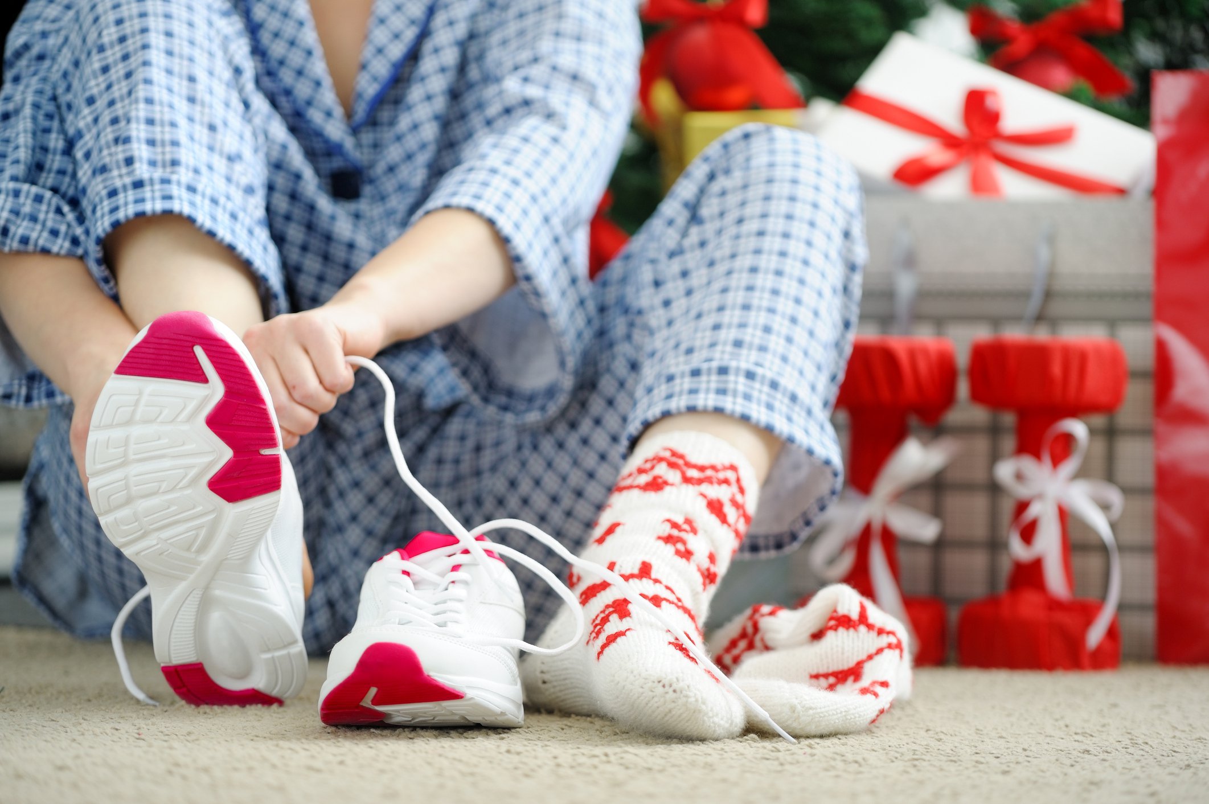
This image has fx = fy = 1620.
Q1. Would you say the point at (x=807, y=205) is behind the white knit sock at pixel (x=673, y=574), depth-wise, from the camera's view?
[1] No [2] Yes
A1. 2

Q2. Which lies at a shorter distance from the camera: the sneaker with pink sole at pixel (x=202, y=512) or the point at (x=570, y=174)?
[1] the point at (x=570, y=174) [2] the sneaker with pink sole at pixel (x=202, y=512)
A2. 2

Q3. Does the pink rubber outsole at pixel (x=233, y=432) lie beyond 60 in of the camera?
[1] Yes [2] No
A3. 2

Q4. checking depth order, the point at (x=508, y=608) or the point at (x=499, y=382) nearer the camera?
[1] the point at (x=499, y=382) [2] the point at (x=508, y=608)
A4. 2

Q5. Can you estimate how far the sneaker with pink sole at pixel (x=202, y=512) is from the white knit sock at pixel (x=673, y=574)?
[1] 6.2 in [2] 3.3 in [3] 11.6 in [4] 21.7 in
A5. 3

